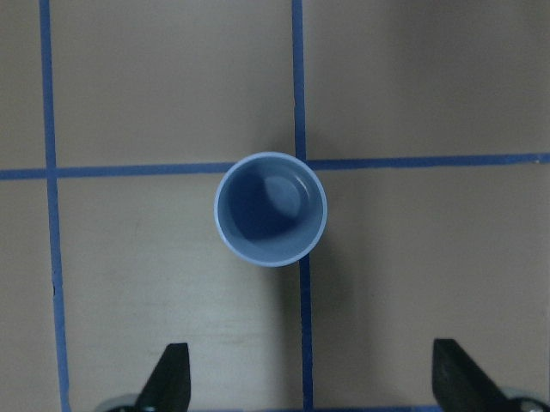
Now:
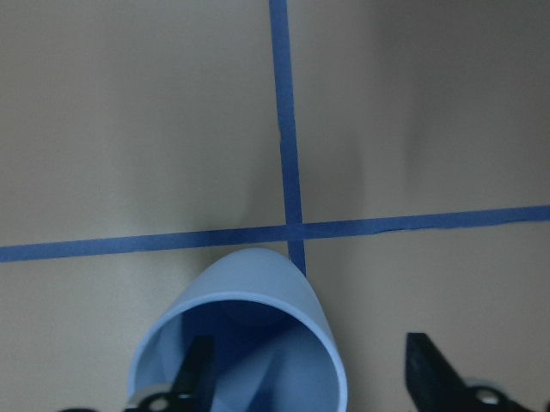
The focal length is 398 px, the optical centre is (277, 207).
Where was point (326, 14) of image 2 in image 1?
[326, 33]
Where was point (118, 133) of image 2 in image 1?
[195, 98]
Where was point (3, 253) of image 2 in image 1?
[113, 171]
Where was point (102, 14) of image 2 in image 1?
[193, 26]
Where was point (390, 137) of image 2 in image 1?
[363, 109]
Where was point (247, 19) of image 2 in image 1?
[280, 34]
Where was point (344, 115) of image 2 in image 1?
[335, 94]
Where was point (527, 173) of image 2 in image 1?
[448, 136]
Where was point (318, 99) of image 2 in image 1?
[320, 84]
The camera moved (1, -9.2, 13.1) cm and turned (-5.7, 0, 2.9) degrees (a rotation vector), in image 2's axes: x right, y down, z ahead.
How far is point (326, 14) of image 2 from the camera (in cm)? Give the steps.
Match in image 1: (326, 33)
Lens distortion: small
With the camera's turn undone = (326, 33) rotated by (5.7, 0, -2.9) degrees = (318, -19)
Parallax in y = -19 − 14 = -33 px
Pixels from centre = -19 − 207 = -226 px
Depth = (focal length × move down − pixels from centre × move ahead) / parallax = (398 × (-9.2) − (-226) × 13.1) / (-33) = (-3661.6 − (-2960.6)) / (-33) = -701 / (-33) = 21.2 cm
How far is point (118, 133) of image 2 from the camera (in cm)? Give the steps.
Match in image 1: (195, 98)
Lens distortion: small
With the camera's turn undone = (195, 98) rotated by (5.7, 0, -2.9) degrees = (186, 59)
Parallax in y = 59 − 133 = -74 px
Pixels from centre = 59 − 207 = -148 px
Depth = (focal length × move down − pixels from centre × move ahead) / parallax = (398 × (-9.2) − (-148) × 13.1) / (-74) = (-3661.6 − (-1938.8)) / (-74) = -1722.8 / (-74) = 23.3 cm
